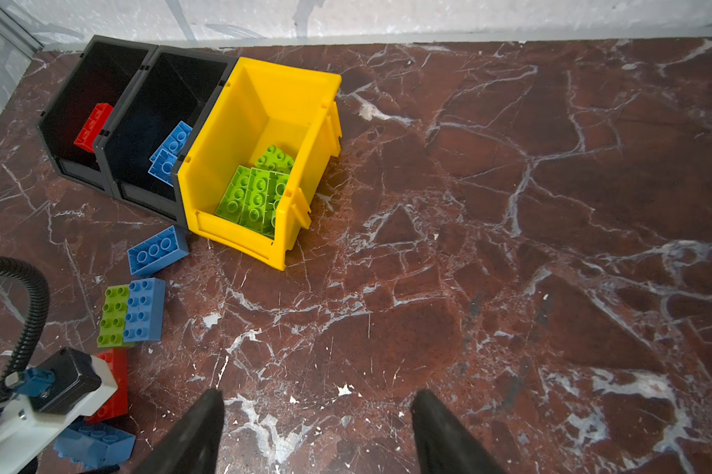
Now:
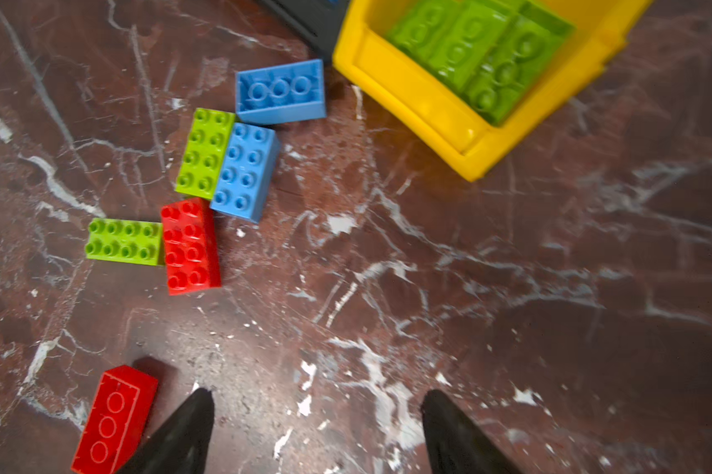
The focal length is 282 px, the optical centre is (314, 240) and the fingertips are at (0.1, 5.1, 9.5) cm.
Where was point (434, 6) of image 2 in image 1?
[243, 176]
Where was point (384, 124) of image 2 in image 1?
[225, 246]
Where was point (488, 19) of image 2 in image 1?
[267, 178]
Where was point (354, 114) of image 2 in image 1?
[206, 247]
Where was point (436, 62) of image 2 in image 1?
[246, 206]
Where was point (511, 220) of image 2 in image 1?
[307, 277]
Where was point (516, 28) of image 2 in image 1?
[275, 181]
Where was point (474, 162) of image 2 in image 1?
[274, 260]
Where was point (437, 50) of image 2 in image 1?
[249, 200]
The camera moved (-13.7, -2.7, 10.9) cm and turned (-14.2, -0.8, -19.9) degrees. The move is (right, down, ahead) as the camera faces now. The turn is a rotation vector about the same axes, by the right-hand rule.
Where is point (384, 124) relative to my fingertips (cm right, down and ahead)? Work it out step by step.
Match in image 1: (225, 246)
Lens distortion: small
Corrected for the turn = (225, 246) rotated by (14.2, 0.8, 19.9) degrees = (242, 145)
Parallax in x = 242 − 384 = -142 px
Pixels from centre = 242 − 314 = -72 px
Depth = (focal length × move right − pixels from centre × move ahead) / parallax = (282 × (-13.7) − (-72) × 10.9) / (-142) = (-3863.4 − (-784.8)) / (-142) = -3078.6 / (-142) = 21.7 cm
Right of the camera ≈ 5.4 cm
Down from the camera ≈ -8.3 cm
Offset = (right, down, depth) − fingertips = (5.4, -8.3, 21.7) − (0.1, 5.1, 9.5) = (5.3, -13.4, 12.2) cm
Would the fingertips close on that exact spot? no
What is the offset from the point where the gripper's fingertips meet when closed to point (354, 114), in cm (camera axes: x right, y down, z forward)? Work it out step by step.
Match in image 1: (206, 247)
Lens distortion: small
Corrected for the turn = (206, 247) rotated by (14.2, 0.8, 19.9) degrees = (223, 139)
Parallax in x = 223 − 354 = -131 px
Pixels from centre = 223 − 314 = -91 px
Depth = (focal length × move right − pixels from centre × move ahead) / parallax = (282 × (-13.7) − (-91) × 10.9) / (-131) = (-3863.4 − (-991.9)) / (-131) = -2871.5 / (-131) = 21.9 cm
Right of the camera ≈ 3.1 cm
Down from the camera ≈ -9.1 cm
Offset = (right, down, depth) − fingertips = (3.1, -9.1, 21.9) − (0.1, 5.1, 9.5) = (3.0, -14.2, 12.4) cm
Would the fingertips close on that exact spot? no
